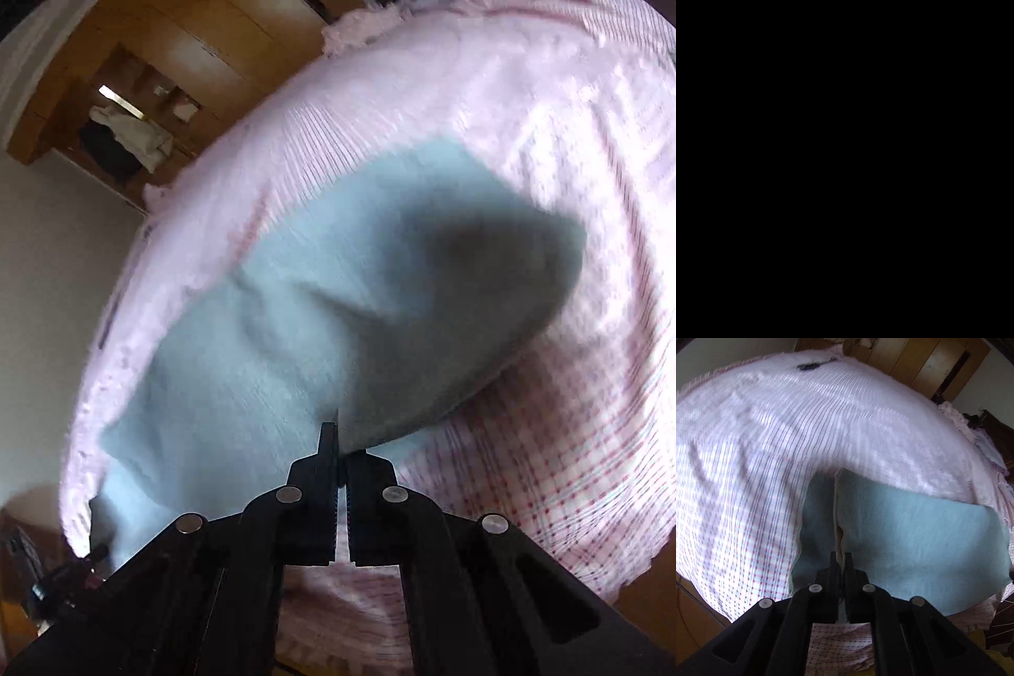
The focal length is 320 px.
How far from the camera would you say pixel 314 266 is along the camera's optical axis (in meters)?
0.222

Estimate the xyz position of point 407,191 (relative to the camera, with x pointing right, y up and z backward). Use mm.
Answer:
(49, 105, -207)

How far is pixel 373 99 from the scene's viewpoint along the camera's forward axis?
0.350m

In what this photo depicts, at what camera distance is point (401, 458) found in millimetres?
139

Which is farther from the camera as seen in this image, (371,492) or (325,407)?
(325,407)

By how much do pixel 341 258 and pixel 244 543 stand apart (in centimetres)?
18.2

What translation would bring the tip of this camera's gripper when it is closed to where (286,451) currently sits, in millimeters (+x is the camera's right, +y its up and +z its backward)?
(-32, -25, -47)

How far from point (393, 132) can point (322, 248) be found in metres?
0.165

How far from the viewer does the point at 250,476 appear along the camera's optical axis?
0.182m

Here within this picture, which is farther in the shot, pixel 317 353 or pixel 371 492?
pixel 317 353

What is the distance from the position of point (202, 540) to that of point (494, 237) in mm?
183

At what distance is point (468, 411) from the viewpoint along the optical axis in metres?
0.129

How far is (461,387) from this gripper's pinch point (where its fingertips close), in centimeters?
5.7

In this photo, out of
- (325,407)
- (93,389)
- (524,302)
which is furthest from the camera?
(93,389)

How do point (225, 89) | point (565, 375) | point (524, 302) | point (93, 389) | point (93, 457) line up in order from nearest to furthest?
point (565, 375)
point (524, 302)
point (93, 457)
point (93, 389)
point (225, 89)

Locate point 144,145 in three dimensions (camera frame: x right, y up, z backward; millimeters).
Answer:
(-1814, 1824, -2178)

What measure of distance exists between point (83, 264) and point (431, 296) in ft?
9.137

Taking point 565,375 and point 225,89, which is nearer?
point 565,375

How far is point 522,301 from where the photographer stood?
0.131 metres

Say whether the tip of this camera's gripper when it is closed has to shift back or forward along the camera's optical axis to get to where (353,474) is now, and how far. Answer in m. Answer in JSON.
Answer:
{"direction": "back", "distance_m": 0.035}

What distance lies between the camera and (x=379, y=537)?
6.6 cm

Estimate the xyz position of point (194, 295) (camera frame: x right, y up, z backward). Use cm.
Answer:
(-18.8, 5.7, -38.5)

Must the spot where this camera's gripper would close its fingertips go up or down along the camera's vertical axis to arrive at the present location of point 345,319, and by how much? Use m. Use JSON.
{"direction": "up", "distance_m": 0.051}

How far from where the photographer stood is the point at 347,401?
16.4 centimetres

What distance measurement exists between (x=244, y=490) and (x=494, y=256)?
201 mm

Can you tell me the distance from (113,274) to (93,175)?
1434mm

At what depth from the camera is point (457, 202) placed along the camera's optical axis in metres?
0.179
